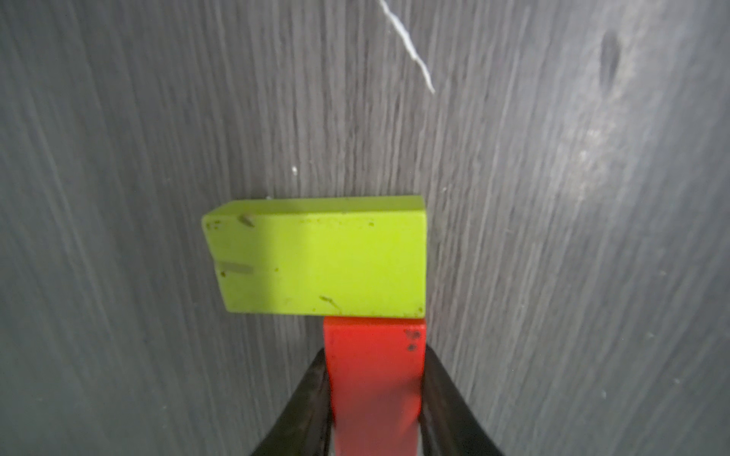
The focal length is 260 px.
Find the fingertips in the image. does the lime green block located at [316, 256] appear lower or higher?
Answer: Higher
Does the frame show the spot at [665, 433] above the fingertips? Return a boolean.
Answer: False
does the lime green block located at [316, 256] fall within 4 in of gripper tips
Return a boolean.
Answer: True
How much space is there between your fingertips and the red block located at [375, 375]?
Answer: 0.018 m
